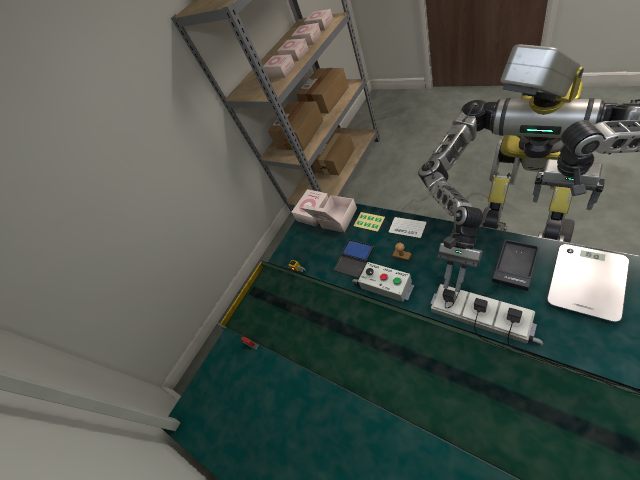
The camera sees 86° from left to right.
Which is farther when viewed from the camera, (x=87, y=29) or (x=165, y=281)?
(x=165, y=281)

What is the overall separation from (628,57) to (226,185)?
2721 mm

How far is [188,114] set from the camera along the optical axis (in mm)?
1818

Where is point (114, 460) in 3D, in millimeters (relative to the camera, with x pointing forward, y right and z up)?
(836, -503, -540)

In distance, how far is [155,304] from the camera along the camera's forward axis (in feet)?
6.25

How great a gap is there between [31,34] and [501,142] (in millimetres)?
1905

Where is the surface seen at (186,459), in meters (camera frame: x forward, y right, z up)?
(1.127, -0.440, -0.724)

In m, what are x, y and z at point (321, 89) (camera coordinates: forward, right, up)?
(2.274, 0.010, 1.002)

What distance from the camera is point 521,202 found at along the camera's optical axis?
82.05 inches

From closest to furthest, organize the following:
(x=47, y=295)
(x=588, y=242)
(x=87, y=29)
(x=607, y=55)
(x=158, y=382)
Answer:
(x=87, y=29) < (x=47, y=295) < (x=588, y=242) < (x=158, y=382) < (x=607, y=55)

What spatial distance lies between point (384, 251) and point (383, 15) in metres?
2.36

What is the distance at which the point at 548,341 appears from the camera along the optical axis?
0.94m

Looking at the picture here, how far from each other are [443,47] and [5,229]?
3.00m

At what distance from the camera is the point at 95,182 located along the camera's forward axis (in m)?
1.52

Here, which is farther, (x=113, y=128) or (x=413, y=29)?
(x=413, y=29)

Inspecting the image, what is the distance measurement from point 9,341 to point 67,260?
1.220 ft

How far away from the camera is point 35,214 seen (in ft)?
4.48

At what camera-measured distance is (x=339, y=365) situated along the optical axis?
1104 mm

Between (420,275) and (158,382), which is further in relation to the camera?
(158,382)

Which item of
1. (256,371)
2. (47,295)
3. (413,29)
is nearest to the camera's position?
(256,371)

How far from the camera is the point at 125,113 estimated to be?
1.56 meters

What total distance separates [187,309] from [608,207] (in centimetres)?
249.3

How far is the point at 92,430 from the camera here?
3.050 feet
